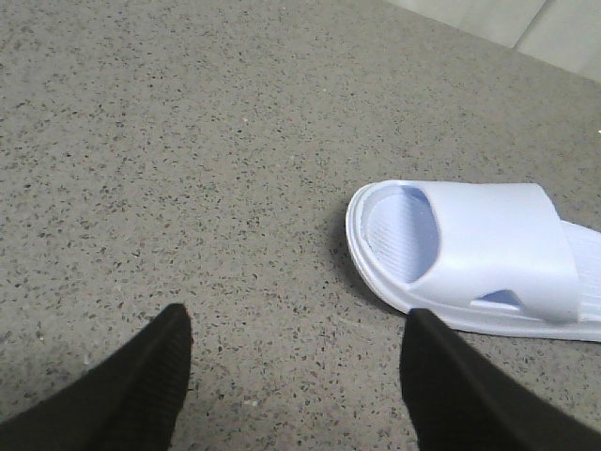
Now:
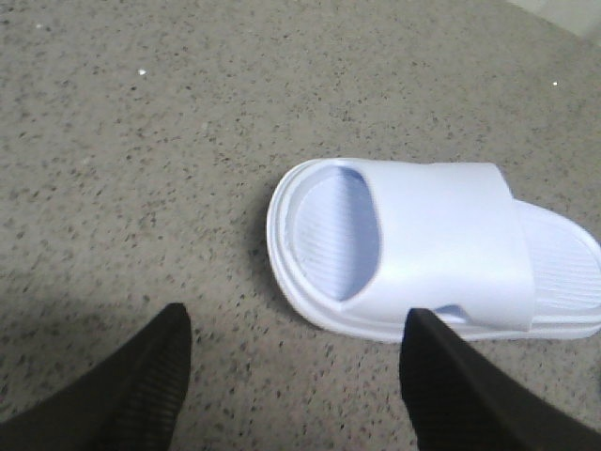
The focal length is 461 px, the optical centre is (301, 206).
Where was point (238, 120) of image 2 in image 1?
[317, 154]
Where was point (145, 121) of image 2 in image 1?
[248, 153]
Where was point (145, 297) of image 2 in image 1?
[254, 275]
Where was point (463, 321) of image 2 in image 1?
[518, 309]
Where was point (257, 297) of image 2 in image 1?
[338, 284]
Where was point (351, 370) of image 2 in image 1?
hidden
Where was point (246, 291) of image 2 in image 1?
[329, 279]
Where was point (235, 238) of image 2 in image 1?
[319, 239]
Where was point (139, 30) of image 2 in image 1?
[243, 91]
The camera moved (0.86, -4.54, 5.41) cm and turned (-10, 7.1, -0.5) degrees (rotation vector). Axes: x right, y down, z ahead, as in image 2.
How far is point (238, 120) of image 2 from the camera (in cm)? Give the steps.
In image 1: (317, 154)
Lens distortion: small
Corrected for the turn = (317, 154) rotated by (10, -7.1, 0.5) degrees = (260, 69)
Disparity in y = 69 − 120 = -51 px
Pixels from centre = 69 − 206 = -137 px
Depth = (focal length × move down − pixels from centre × move ahead) ÷ disparity = (461 × (-4.54) − (-137) × 5.41) ÷ (-51) = (-2092.94 − (-741.17)) ÷ (-51) = -1351.77 ÷ (-51) = 26.5 cm
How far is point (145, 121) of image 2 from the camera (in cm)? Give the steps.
In image 1: (248, 153)
Lens distortion: small
Corrected for the turn = (248, 153) rotated by (10, -7.1, 0.5) degrees = (187, 66)
Disparity in y = 66 − 121 = -55 px
Pixels from centre = 66 − 206 = -140 px
Depth = (focal length × move down − pixels from centre × move ahead) ÷ disparity = (461 × (-4.54) − (-140) × 5.41) ÷ (-55) = (-2092.94 − (-757.4)) ÷ (-55) = -1335.54 ÷ (-55) = 24.3 cm
